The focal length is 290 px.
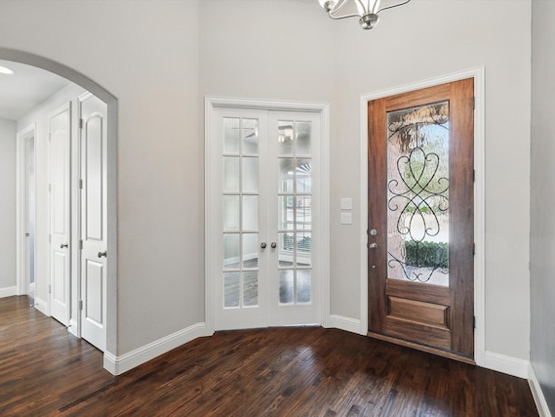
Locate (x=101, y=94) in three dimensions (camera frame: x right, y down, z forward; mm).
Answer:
(-1333, -866, 2218)

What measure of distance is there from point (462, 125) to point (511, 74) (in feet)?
1.49

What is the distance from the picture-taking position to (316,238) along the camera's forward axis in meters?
3.08

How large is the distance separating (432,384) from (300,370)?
0.94 m

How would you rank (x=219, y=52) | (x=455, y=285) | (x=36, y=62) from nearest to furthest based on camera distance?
(x=36, y=62) < (x=455, y=285) < (x=219, y=52)

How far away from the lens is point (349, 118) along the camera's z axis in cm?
298

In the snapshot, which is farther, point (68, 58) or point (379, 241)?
point (379, 241)

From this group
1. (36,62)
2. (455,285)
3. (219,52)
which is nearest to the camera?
(36,62)

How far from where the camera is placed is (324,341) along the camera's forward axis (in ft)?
9.09

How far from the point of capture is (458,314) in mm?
2432

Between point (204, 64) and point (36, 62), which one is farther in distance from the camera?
point (204, 64)

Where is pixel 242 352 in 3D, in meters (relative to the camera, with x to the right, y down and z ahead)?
(-0.31, 1.25, 2.56)

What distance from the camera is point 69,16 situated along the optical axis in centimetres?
195

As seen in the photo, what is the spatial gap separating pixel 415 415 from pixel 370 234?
1464 mm

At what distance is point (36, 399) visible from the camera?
1962 millimetres

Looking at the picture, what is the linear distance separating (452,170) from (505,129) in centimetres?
45

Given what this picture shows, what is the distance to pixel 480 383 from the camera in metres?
2.11

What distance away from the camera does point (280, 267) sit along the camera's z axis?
3.07 metres

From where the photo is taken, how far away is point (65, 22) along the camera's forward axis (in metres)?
1.93

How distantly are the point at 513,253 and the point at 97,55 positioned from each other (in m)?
3.41

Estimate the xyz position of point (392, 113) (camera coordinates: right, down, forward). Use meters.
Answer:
(1.07, -0.88, 2.74)

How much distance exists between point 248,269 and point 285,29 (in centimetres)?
247

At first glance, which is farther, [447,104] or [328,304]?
[328,304]
